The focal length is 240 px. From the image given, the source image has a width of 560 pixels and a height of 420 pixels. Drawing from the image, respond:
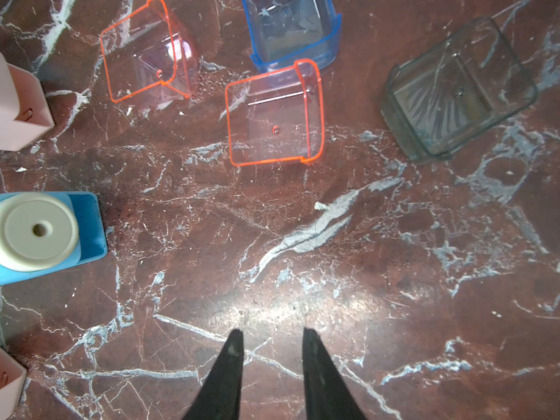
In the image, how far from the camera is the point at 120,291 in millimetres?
214

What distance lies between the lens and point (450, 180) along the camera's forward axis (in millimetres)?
155

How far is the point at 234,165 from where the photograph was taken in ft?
0.60

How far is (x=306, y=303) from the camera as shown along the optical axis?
178 mm

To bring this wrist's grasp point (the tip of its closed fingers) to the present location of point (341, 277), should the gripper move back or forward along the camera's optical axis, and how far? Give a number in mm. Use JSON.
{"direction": "forward", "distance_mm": 76}

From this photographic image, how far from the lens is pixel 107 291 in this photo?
21.7cm

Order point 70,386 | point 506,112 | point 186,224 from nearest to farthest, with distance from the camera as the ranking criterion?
point 506,112 → point 186,224 → point 70,386

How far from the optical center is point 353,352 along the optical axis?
174 mm

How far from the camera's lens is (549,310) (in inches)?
5.84

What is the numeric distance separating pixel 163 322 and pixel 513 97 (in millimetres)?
294

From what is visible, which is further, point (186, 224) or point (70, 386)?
point (70, 386)

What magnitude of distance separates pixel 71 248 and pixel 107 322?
0.09 metres

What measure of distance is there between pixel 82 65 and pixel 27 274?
17.5cm

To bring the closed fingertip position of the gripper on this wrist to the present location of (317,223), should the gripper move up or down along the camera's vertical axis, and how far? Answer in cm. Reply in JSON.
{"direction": "up", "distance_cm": 4.0}

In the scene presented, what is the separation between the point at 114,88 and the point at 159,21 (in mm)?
66

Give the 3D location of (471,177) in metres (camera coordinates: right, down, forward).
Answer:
(0.120, -0.019, 0.152)

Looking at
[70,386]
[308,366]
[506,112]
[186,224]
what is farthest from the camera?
[70,386]

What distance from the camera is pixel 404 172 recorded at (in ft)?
0.52

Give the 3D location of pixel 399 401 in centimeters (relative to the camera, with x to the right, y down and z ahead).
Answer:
(8.3, 12.4, 16.9)

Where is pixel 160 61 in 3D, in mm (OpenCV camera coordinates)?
(-100, -116, 191)

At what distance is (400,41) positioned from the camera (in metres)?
0.15

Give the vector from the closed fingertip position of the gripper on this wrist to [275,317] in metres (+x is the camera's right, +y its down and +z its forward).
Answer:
(-0.001, 0.028, 0.088)

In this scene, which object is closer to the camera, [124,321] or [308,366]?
[308,366]

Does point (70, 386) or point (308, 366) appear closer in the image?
point (308, 366)

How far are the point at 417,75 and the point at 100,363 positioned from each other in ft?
1.15

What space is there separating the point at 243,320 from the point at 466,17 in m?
0.24

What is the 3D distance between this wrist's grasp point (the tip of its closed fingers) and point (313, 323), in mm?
92
